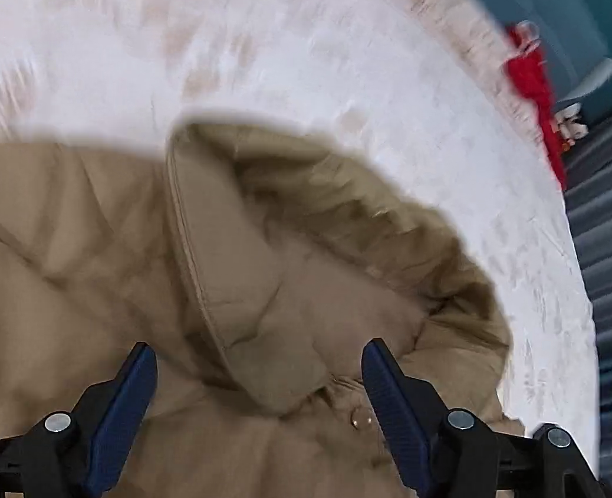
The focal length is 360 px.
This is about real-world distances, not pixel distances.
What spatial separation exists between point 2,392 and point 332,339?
153mm

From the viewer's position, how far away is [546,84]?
998 millimetres

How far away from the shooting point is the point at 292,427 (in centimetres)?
14.9

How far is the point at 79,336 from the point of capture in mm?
111

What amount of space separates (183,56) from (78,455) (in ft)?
0.832

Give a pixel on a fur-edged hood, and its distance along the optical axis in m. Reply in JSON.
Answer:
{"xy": [318, 226], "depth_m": 0.195}

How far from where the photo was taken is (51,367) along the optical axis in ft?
0.324

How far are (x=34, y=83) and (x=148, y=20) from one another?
0.112 meters

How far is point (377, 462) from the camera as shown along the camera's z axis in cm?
16.5

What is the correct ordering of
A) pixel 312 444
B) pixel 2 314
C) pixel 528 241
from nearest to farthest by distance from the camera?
pixel 2 314
pixel 312 444
pixel 528 241

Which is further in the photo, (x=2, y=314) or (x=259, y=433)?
(x=259, y=433)

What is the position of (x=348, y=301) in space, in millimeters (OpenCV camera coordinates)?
(24, 30, 204)

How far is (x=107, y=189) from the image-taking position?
13.7cm

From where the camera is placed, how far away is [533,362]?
0.421 metres

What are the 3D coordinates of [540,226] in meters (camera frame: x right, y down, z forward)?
(0.525, -0.050, 0.690)

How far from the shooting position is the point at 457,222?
38.2cm

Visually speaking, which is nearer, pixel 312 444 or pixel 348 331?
pixel 312 444

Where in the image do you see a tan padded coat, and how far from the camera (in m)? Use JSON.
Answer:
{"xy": [23, 308], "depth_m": 0.099}

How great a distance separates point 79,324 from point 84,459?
70mm

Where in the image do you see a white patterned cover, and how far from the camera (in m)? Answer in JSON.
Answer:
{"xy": [82, 37], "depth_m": 0.179}
